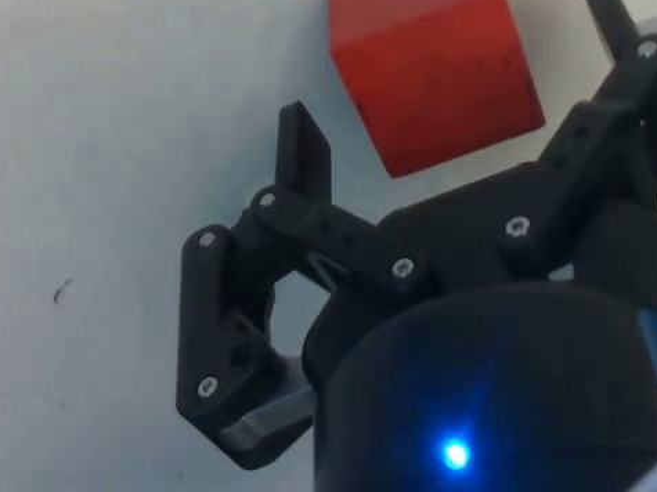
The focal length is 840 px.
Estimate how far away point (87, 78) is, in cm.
28.9
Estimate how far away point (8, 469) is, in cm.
40.8
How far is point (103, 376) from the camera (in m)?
0.373
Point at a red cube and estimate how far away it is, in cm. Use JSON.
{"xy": [426, 49], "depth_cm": 23.2}
